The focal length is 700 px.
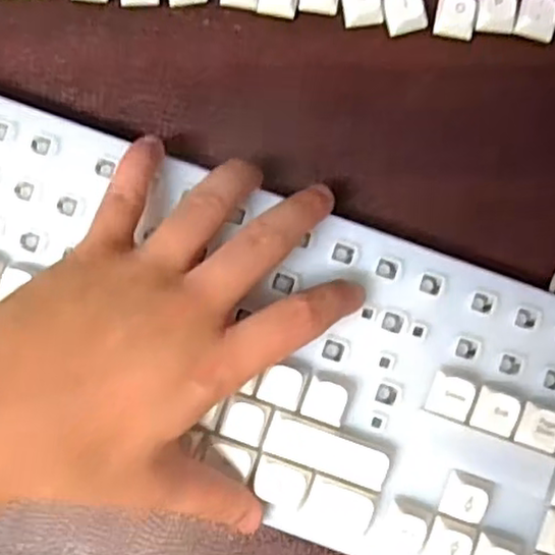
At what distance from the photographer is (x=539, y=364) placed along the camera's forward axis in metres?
0.287

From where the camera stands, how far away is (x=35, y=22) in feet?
1.067

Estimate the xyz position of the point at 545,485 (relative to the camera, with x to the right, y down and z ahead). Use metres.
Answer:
(0.108, 0.084, 0.279)

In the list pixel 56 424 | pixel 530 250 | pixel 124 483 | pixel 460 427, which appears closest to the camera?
pixel 56 424

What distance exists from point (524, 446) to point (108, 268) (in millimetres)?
178

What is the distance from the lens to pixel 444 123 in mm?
324

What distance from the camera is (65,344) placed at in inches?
8.72

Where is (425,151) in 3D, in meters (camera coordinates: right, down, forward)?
(0.068, -0.058, 0.323)

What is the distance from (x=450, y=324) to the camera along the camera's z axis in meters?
0.287

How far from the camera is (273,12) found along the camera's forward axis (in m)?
0.322

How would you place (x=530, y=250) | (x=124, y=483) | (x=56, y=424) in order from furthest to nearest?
(x=530, y=250), (x=124, y=483), (x=56, y=424)

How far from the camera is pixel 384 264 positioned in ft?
0.953

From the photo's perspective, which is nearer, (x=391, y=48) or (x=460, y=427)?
(x=460, y=427)

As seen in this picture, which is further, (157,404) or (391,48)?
(391,48)

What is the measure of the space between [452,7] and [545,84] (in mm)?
55

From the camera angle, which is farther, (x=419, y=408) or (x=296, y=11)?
(x=296, y=11)

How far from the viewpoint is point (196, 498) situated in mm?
257

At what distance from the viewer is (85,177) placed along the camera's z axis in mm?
294

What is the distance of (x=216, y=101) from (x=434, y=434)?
17.7 cm

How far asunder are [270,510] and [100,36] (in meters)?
0.225

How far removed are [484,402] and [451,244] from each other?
7.4 centimetres

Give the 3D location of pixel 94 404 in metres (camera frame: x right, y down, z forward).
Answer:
(-0.058, 0.040, 0.220)

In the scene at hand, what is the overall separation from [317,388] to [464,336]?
0.214 ft
